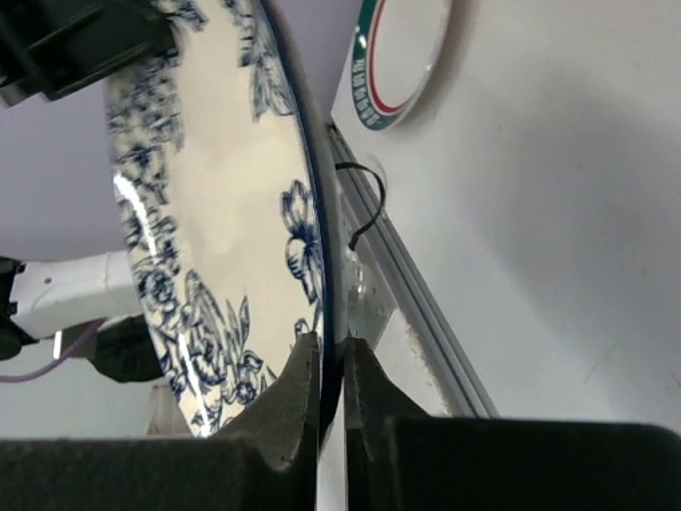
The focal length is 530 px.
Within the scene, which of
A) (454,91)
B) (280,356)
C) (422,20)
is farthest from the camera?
(422,20)

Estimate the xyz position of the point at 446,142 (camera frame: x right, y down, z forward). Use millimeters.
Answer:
(89, -95, 444)

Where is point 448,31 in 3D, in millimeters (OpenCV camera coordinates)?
(93, -193, 453)

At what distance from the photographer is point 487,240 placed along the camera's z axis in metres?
0.381

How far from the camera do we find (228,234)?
8.63 inches

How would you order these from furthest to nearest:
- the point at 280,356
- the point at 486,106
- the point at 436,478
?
1. the point at 486,106
2. the point at 280,356
3. the point at 436,478

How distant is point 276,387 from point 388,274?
413 mm

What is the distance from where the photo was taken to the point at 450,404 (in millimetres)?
403

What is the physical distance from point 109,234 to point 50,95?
1.932 ft

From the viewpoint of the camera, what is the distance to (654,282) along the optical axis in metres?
0.257

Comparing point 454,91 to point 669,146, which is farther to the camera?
point 454,91

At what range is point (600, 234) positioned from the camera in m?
0.290

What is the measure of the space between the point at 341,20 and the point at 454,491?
2.414ft

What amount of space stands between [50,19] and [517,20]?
0.295 meters

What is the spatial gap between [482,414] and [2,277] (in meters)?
0.457

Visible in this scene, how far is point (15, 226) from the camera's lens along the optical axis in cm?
75.9

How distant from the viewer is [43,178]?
72.2 centimetres

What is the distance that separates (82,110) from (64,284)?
0.289m

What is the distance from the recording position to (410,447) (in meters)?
0.035

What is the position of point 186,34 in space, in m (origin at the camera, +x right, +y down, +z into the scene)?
(-0.062, -0.089, 0.212)

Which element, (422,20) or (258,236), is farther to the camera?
(422,20)

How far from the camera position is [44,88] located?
25.1 cm

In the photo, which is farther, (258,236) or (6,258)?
(6,258)
